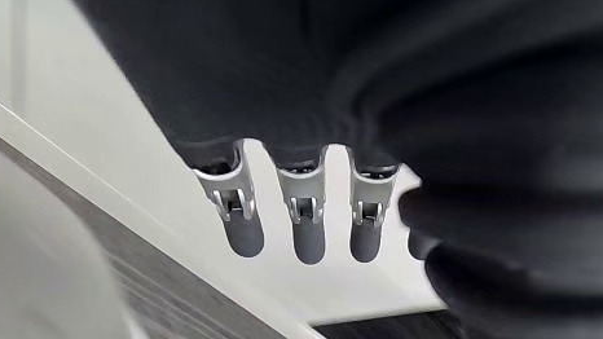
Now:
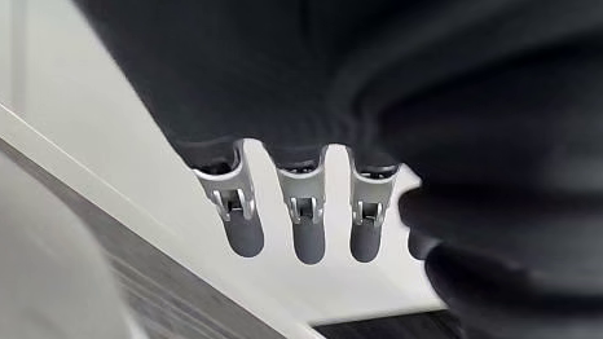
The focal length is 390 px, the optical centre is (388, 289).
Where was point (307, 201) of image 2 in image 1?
on the gripper
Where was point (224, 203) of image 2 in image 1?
on the gripper
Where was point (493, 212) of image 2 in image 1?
on the gripper
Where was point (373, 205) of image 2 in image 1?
on the gripper
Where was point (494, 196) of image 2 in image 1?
on the gripper
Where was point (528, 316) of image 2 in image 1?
on the gripper
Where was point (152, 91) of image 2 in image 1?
on the gripper
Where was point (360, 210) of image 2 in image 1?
on the gripper
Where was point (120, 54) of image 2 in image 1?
on the gripper
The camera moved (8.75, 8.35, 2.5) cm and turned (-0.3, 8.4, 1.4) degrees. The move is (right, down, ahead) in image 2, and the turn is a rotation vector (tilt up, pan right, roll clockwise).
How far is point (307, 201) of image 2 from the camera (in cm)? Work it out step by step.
In image 1: it moves with the camera, so can't triangulate
Depth by eye ≈ 18.0 cm
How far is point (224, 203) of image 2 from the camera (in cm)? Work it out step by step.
In image 1: it moves with the camera, so can't triangulate
Depth by eye ≈ 16.6 cm
